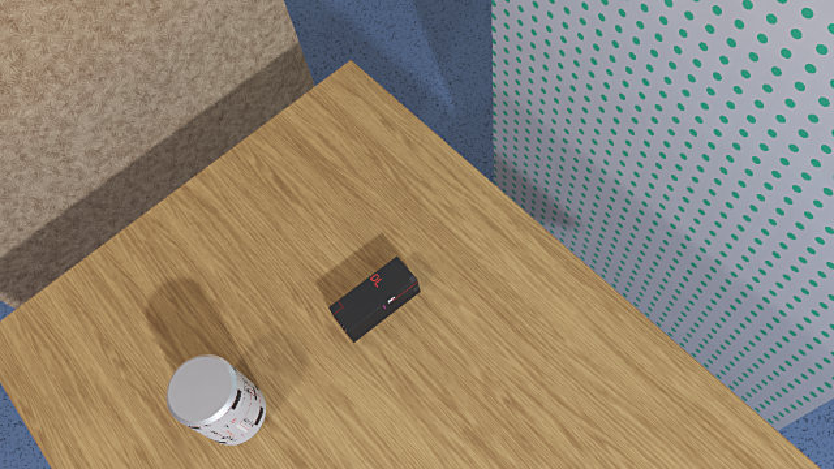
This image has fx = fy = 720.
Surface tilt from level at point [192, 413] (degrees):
1°
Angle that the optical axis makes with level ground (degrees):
63°
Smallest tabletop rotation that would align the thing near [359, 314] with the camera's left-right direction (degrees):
38°
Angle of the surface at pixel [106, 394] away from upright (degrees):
90°
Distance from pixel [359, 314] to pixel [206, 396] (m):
0.189 m
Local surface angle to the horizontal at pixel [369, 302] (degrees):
1°
